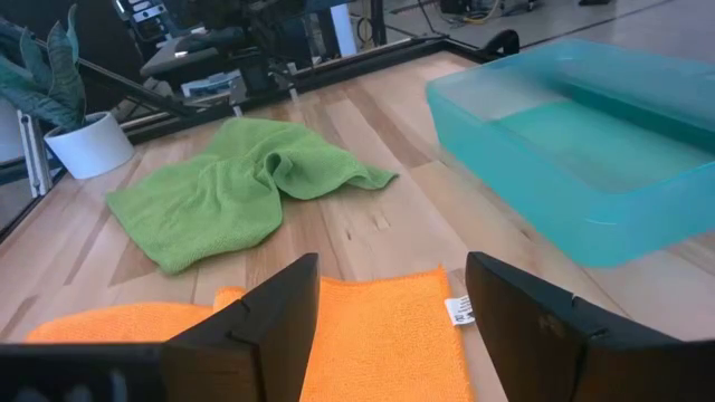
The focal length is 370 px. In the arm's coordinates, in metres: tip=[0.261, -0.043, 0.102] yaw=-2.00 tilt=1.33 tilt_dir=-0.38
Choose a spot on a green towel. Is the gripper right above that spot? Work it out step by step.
Green towel: at (199, 211)
Going straight down, the gripper lands: below the picture
Gap right in the picture: about -0.218 m
Gap up in the picture: about 0.251 m
Picture right, in the arm's axes = (cos(yaw), sin(yaw)) = (cos(-2.00), sin(-2.00)) = (-0.416, -0.909)
Picture up, in the arm's axes = (-sin(yaw), cos(yaw)) = (0.909, -0.416)
Move = gap right * picture right + gap up * picture up = -0.218 * (-0.416, -0.909) + 0.251 * (0.909, -0.416) = (0.319, 0.094) m
Goal = tip + move = (0.261, -0.043) + (0.319, 0.094) = (0.580, 0.051) m
Length of the move = sqrt(0.319^2 + 0.094^2) = 0.333 m
Lined up (within 0.02 m)? 0.333 >= 0.02, so no
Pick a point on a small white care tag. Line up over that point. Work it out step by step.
Small white care tag: at (460, 312)
Going straight down, the gripper lands: below the picture
Gap right in the picture: about 0.034 m
Gap up in the picture: about 0.072 m
Picture right, in the arm's axes = (cos(yaw), sin(yaw)) = (cos(-2.00), sin(-2.00)) = (-0.416, -0.909)
Picture up, in the arm's axes = (-sin(yaw), cos(yaw)) = (0.909, -0.416)
Move = gap right * picture right + gap up * picture up = 0.034 * (-0.416, -0.909) + 0.072 * (0.909, -0.416) = (0.051, -0.061) m
Goal = tip + move = (0.261, -0.043) + (0.051, -0.061) = (0.312, -0.104) m
Length of the move = sqrt(0.051^2 + (-0.061)^2) = 0.080 m
Already lined up (within 0.02 m)? 0.080 >= 0.02, so no
